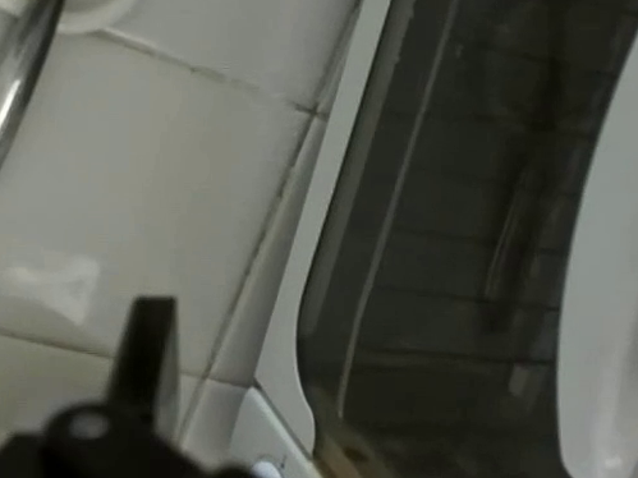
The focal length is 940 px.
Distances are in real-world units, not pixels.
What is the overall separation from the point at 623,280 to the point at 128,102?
0.202 metres

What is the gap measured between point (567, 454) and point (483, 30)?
0.205 m

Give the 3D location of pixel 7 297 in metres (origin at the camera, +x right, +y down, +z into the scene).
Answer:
(-0.111, 0.021, 0.326)

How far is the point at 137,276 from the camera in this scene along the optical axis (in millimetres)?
345

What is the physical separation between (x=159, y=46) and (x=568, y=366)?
0.636 ft

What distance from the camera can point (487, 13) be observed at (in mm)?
350

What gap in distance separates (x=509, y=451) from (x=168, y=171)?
15.4cm

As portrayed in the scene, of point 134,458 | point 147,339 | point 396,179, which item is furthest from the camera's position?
point 396,179

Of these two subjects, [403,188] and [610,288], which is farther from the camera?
[403,188]

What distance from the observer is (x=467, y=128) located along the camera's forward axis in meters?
0.372

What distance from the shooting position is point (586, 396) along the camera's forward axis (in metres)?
0.178

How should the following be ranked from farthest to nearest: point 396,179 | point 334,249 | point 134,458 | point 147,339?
point 334,249 → point 396,179 → point 147,339 → point 134,458

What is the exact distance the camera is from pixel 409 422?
1.058 feet

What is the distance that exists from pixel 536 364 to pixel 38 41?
0.212 m

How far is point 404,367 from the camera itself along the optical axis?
1.046 ft

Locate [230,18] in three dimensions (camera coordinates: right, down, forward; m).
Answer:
(-0.031, -0.077, 0.325)

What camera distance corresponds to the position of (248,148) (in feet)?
1.132

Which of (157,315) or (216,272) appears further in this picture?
(216,272)

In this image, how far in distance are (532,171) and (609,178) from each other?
0.228 m

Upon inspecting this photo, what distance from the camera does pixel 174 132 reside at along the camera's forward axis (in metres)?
0.331

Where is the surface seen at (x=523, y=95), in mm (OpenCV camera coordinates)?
(80, -57, 377)

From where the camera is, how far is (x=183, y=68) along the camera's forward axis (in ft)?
1.062

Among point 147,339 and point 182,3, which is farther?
point 182,3
